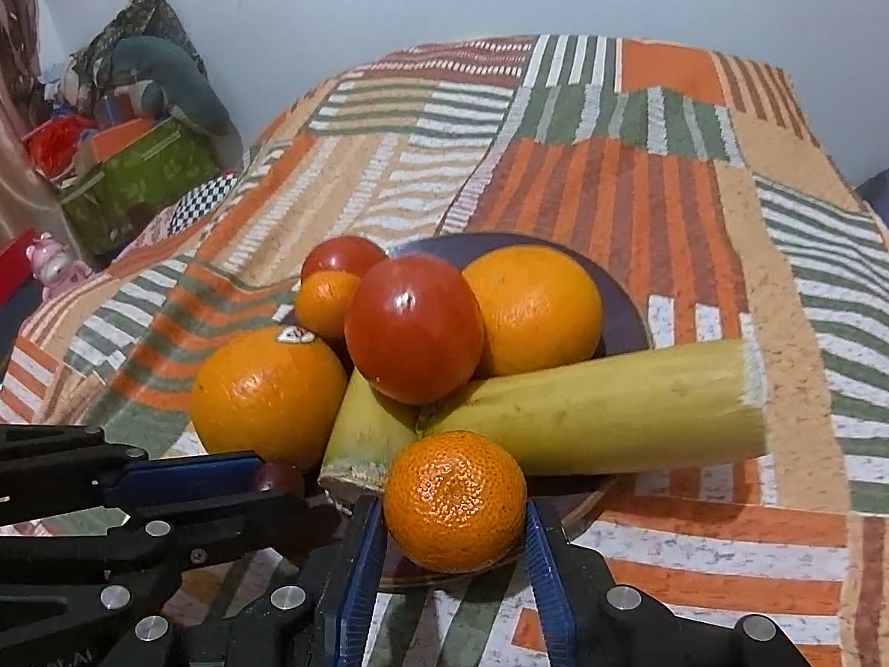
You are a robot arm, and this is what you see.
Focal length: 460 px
[request] Compare the dark fruit with the long stalk: which one is closer to the camera?
[reply] long stalk
[request] Please report the distance between the lens and the mandarin. [cm] Just the number.
[reply] 11.0
[request] The mandarin: how wide? [cm] Just the number.
[reply] 3.7
[request] Could you tell me how far apart the mandarin at (454,496) and the long stalk at (598,411) really are? [cm] Just the number.
[reply] 4.5
[request] Please check if the long stalk's width goes beyond 1 centimetre. Reply YES or NO.
[reply] YES.
